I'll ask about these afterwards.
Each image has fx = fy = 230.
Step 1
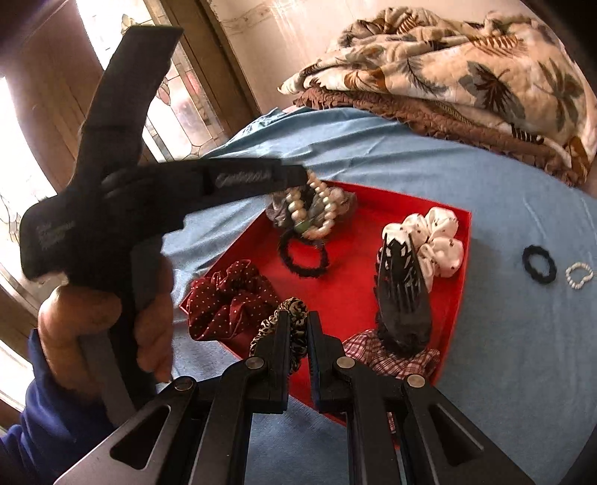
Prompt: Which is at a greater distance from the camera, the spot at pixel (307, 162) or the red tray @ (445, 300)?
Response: The spot at pixel (307, 162).

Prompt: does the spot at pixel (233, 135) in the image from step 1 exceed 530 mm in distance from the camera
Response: Yes.

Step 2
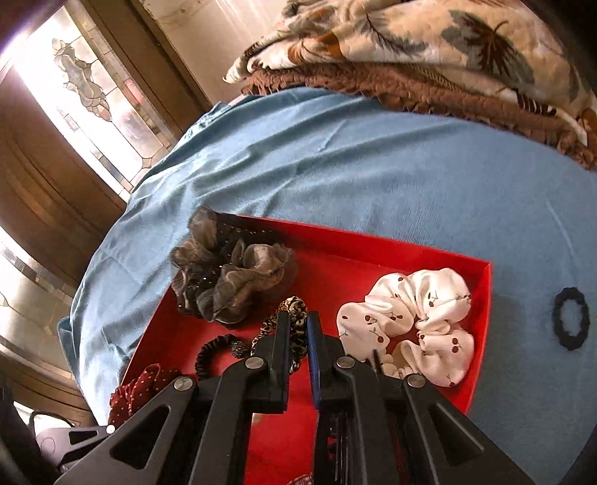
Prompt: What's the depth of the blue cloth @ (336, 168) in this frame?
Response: 244 mm.

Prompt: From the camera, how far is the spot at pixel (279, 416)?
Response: 128 mm.

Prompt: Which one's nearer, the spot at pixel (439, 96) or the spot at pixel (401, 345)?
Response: The spot at pixel (401, 345).

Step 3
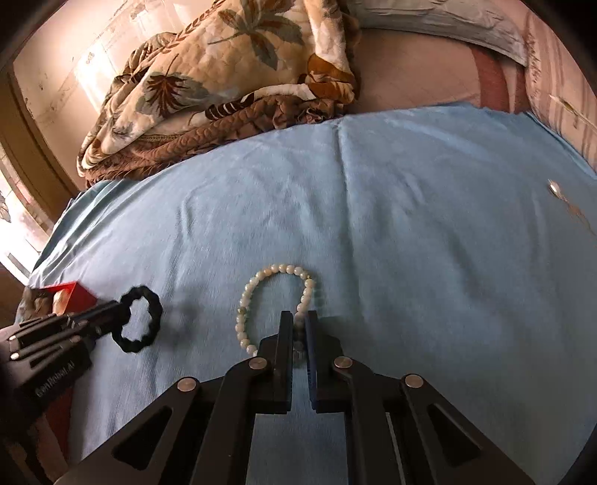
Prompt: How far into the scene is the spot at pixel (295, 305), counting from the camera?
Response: 134 mm.

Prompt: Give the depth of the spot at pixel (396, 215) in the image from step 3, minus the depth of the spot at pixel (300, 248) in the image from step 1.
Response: -114 mm.

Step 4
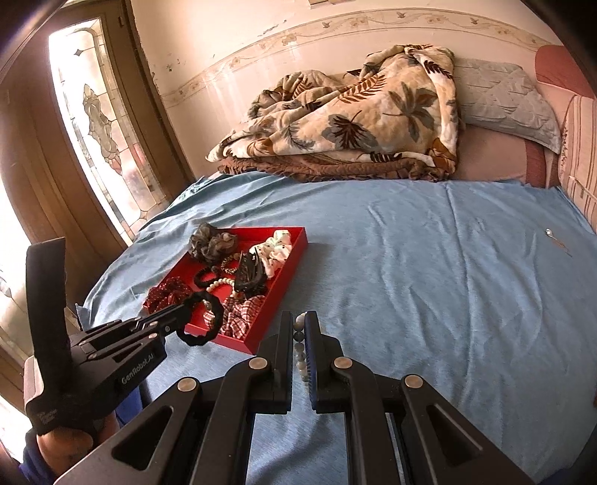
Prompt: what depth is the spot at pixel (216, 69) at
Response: 807 mm.

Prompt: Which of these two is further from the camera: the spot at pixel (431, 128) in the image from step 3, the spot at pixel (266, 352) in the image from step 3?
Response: The spot at pixel (431, 128) in the image from step 3.

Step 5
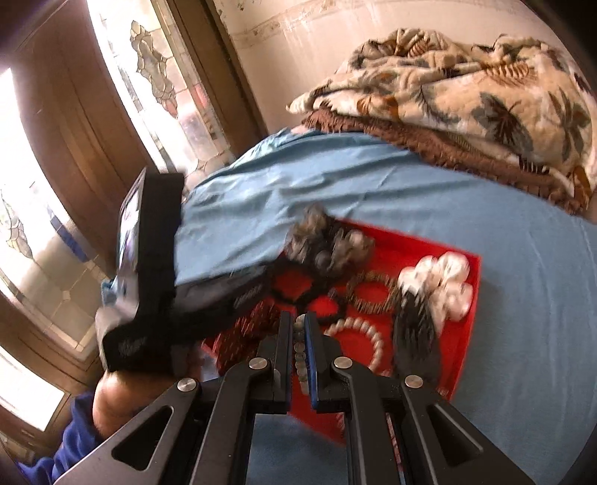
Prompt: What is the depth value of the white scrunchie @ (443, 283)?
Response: 201 mm.

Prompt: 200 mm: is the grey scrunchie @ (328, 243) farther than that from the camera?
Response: Yes.

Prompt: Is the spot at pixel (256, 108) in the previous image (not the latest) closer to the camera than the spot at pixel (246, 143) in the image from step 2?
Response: No.

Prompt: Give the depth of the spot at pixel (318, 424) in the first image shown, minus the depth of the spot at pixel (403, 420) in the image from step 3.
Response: 92 mm.

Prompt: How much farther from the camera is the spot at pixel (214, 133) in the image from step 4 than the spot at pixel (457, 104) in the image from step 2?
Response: 859 mm.

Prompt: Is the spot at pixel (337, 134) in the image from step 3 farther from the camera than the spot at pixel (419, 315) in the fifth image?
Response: Yes.

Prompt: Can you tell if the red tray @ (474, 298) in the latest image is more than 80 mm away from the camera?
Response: Yes.

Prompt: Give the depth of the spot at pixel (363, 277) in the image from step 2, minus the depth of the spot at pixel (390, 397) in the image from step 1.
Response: 104 mm.

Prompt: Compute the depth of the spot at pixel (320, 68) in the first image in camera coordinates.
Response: 507 mm.

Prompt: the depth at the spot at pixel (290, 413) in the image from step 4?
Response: 201 mm.

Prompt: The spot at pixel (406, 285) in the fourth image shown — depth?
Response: 294 mm.

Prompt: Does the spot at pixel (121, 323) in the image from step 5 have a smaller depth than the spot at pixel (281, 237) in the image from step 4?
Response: Yes.

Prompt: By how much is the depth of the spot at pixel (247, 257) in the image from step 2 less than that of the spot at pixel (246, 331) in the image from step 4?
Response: 106 mm.

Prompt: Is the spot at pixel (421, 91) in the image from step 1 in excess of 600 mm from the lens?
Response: No.

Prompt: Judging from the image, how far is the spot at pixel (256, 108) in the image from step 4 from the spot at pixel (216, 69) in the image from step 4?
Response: 395 mm.

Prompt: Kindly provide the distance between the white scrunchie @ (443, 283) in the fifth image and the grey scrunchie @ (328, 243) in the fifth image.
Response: 138 mm.

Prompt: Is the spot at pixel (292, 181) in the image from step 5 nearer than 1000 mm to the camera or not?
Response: Yes.

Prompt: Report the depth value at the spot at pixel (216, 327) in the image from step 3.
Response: 138 mm.

